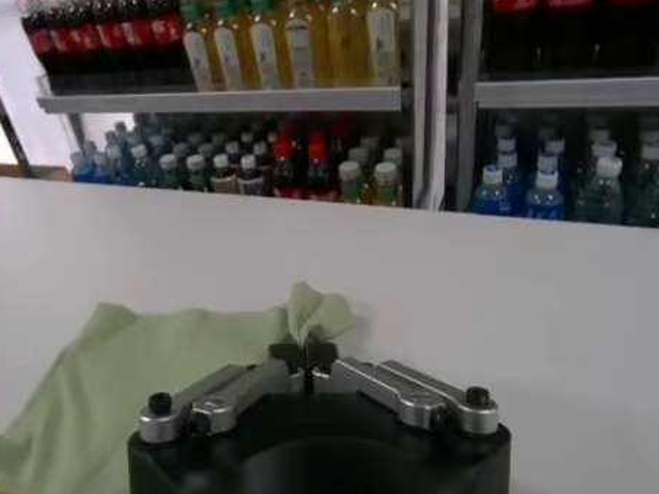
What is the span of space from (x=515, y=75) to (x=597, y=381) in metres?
0.635

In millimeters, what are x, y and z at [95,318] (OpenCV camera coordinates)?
(-124, 38, 243)

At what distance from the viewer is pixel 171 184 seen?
1.068 metres

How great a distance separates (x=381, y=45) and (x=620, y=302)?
25.20 inches

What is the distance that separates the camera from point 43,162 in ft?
7.053

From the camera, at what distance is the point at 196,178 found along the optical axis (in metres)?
1.029

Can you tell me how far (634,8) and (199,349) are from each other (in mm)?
713

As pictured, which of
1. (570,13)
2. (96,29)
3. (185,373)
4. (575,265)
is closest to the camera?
(185,373)

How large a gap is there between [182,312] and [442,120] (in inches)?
21.76

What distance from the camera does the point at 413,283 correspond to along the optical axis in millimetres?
249

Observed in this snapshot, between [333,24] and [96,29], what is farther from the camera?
[96,29]

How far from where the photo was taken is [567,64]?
706mm

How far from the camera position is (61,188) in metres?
0.406

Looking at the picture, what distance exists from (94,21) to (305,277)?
93.7cm

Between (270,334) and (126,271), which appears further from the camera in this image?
(126,271)

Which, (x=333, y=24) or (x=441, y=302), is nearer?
(x=441, y=302)

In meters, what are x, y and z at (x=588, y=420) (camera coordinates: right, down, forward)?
(0.092, 0.062, 0.178)

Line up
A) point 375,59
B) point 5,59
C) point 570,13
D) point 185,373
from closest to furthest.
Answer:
point 185,373 → point 570,13 → point 375,59 → point 5,59

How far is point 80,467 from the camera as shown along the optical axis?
17.3 cm

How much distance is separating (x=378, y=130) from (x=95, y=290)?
2.697 feet

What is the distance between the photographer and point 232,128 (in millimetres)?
1146

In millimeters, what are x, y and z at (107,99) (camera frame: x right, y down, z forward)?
(-473, -313, 974)

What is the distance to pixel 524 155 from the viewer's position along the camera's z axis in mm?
912
